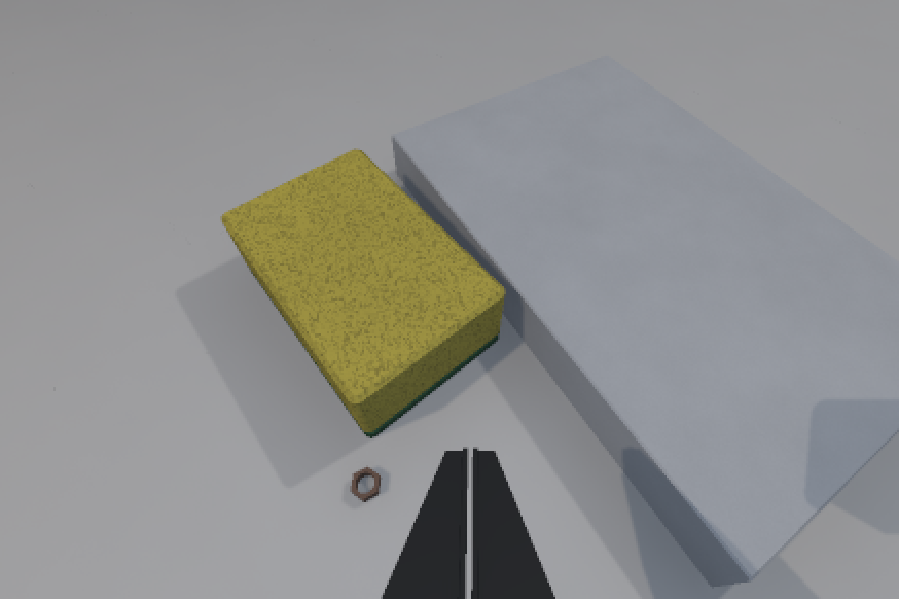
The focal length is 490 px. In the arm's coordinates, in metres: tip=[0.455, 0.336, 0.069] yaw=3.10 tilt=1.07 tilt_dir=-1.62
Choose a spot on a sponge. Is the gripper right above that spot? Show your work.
Sponge: at (369, 285)
Where the gripper would land, going straight down: (465, 534)
Offset right in the picture ≈ -0.038 m
Offset up in the picture ≈ 0.077 m
Picture right, in the arm's axes = (cos(yaw), sin(yaw)) = (cos(3.10), sin(3.10)) = (-0.999, 0.042)
Picture up, in the arm's axes = (-sin(yaw), cos(yaw)) = (-0.042, -0.999)
Move = offset right × picture right + offset up × picture up = -0.038 × (-0.999, 0.042) + 0.077 × (-0.042, -0.999) = (0.035, -0.079) m
Target = tip + move = (0.455, 0.336) + (0.035, -0.079) = (0.490, 0.257) m
Length of the move = √(0.035² + (-0.079)²) = 0.086 m
Lined up (within 0.02 m)? 0.086 ≥ 0.02, so no
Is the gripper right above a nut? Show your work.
Nut: at (363, 474)
Where the gripper would land, going straight down: (465, 534)
Offset right in the picture ≈ -0.038 m
Offset up in the picture ≈ 0.018 m
Picture right, in the arm's axes = (cos(yaw), sin(yaw)) = (cos(3.10), sin(3.10)) = (-0.999, 0.042)
Picture up, in the arm's axes = (-sin(yaw), cos(yaw)) = (-0.042, -0.999)
Move = offset right × picture right + offset up × picture up = -0.038 × (-0.999, 0.042) + 0.018 × (-0.042, -0.999) = (0.037, -0.020) m
Target = tip + move = (0.455, 0.336) + (0.037, -0.020) = (0.492, 0.316) m
Length of the move = √(0.037² + (-0.020)²) = 0.042 m
Lined up (within 0.02 m)? 0.042 ≥ 0.02, so no
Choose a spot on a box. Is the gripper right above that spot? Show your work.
Box: at (688, 303)
Where the gripper would land, going straight down: (465, 534)
Offset right in the picture ≈ 0.088 m
Offset up in the picture ≈ 0.078 m
Picture right, in the arm's axes = (cos(yaw), sin(yaw)) = (cos(3.10), sin(3.10)) = (-0.999, 0.042)
Picture up, in the arm's axes = (-sin(yaw), cos(yaw)) = (-0.042, -0.999)
Move = offset right × picture right + offset up × picture up = 0.088 × (-0.999, 0.042) + 0.078 × (-0.042, -0.999) = (-0.091, -0.074) m
Target = tip + move = (0.455, 0.336) + (-0.091, -0.074) = (0.364, 0.262) m
Length of the move = √((-0.091)² + (-0.074)²) = 0.117 m
Lined up (within 0.02 m)? 0.117 ≥ 0.02, so no
